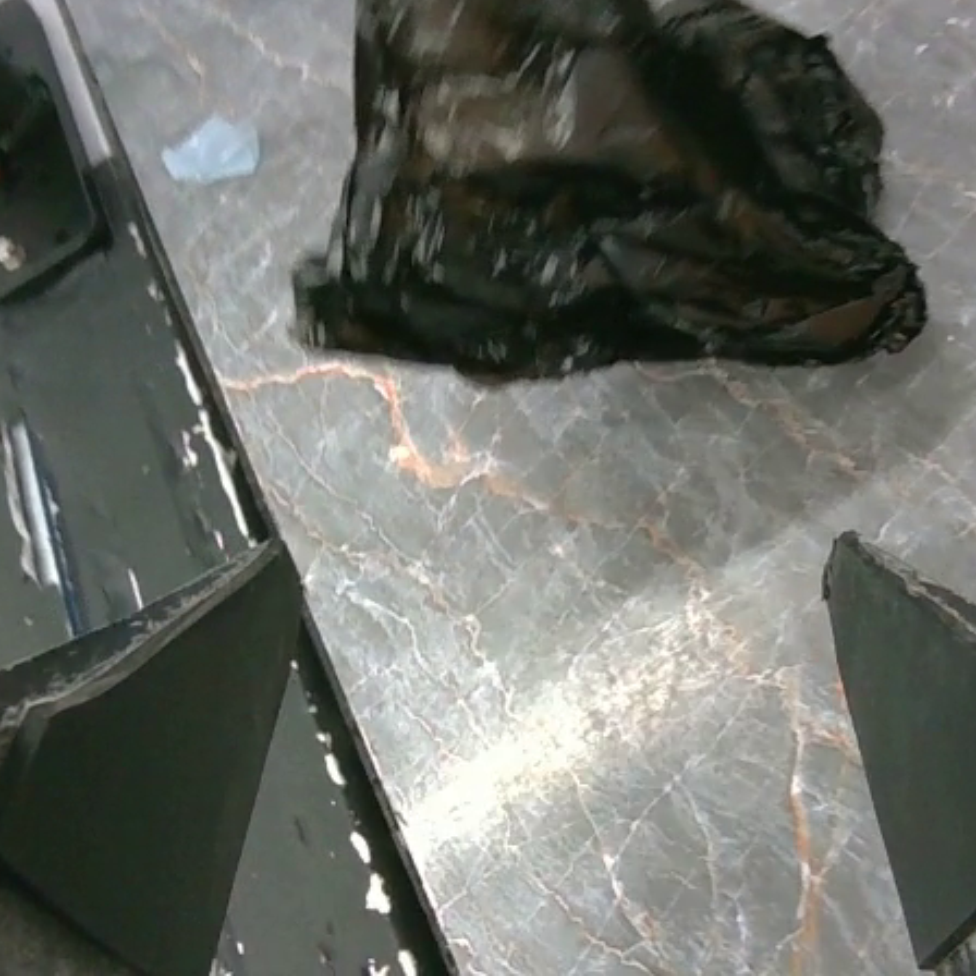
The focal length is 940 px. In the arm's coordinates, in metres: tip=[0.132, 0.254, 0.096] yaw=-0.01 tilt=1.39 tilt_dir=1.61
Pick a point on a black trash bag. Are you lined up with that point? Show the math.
Black trash bag: pixel (617, 181)
Where the gripper would land, going straight down: (669, 697)
Error right in the image ≈ 0.013 m, ignoring height (the point only appears left of the landing spot because of the viewpoint)
Error up in the image ≈ 0.068 m
Image right, in the arm's axes = (cos(yaw), sin(yaw)) = (cos(-0.01), sin(-0.01)) = (1.000, -0.010)
Image up, in the arm's axes = (-sin(yaw), cos(yaw)) = (0.010, 1.000)
Move = error right × image right + error up × image up = 0.013 × (1.000, -0.010) + 0.068 × (0.010, 1.000) = (0.014, 0.068) m
New position = tip + move = (0.132, 0.254) + (0.014, 0.068) = (0.146, 0.322) m
Length of the move = √(0.014² + 0.068²) = 0.069 m
Lined up (within 0.02 m)? 0.069 ≥ 0.02, so no
